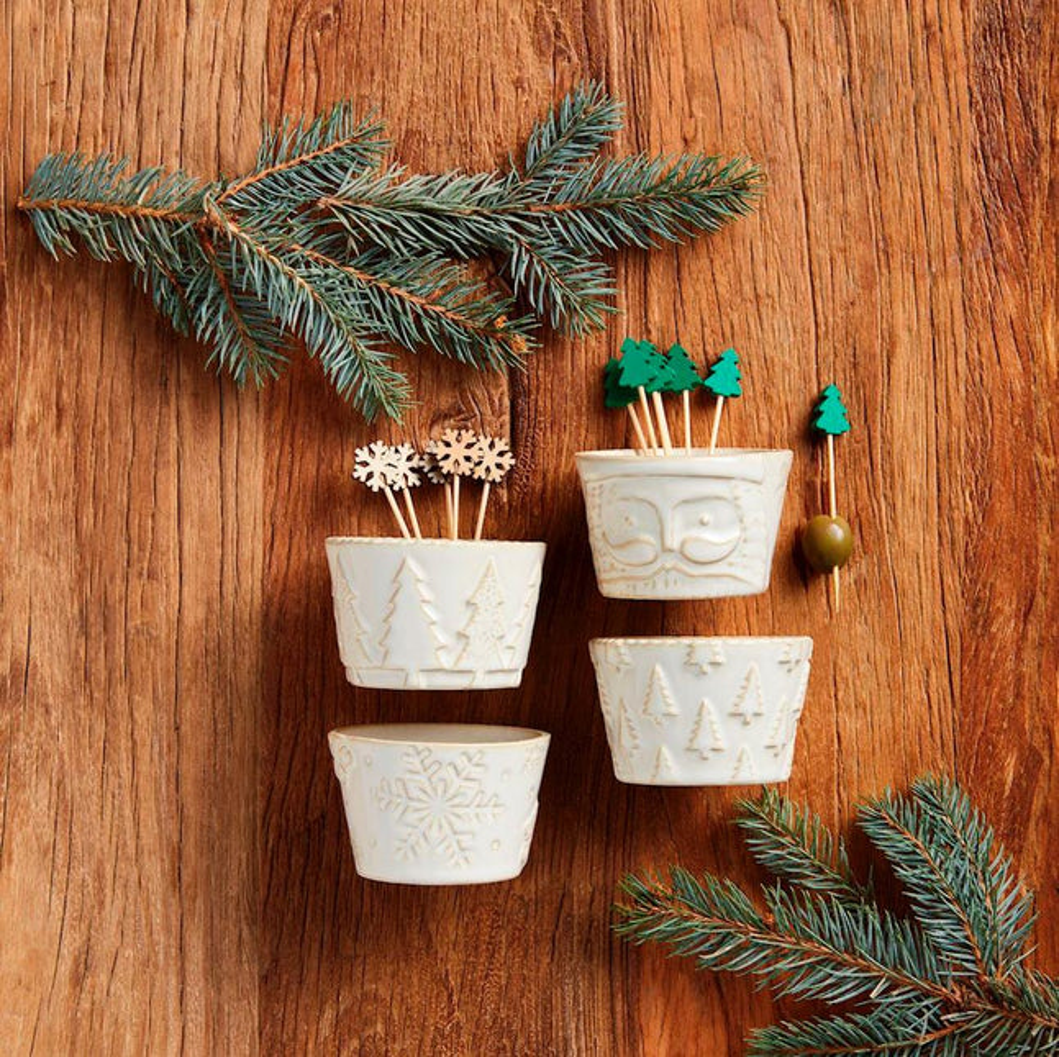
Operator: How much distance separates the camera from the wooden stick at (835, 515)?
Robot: The distance between the lens and the wooden stick at (835, 515) is 0.768 meters.
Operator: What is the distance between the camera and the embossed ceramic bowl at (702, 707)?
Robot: The camera depth at the embossed ceramic bowl at (702, 707) is 0.698 meters.
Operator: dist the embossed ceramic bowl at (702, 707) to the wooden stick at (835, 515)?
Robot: A straight line from the embossed ceramic bowl at (702, 707) to the wooden stick at (835, 515) would be 0.114 meters long.
